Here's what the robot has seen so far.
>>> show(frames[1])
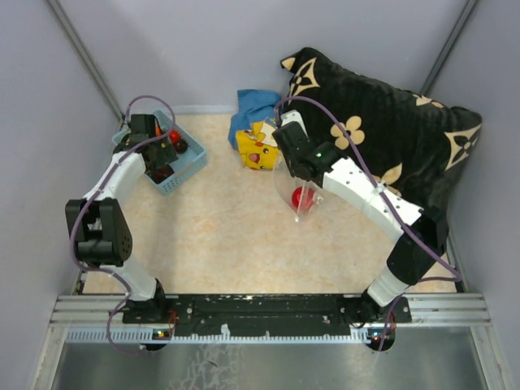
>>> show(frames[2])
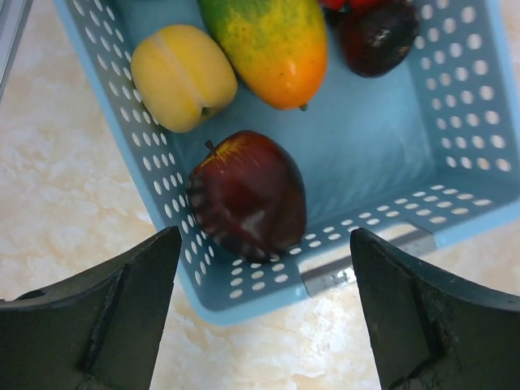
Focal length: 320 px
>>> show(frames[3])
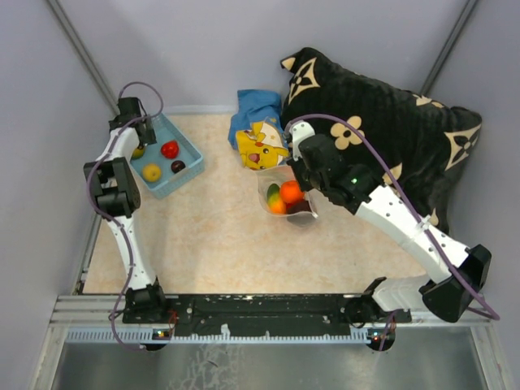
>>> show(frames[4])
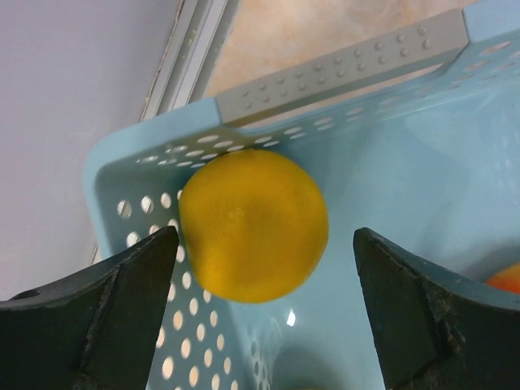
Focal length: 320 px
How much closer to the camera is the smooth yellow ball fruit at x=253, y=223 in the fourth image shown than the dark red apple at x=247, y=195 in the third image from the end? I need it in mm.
46 mm
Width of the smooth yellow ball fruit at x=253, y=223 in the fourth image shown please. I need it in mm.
about 69 mm
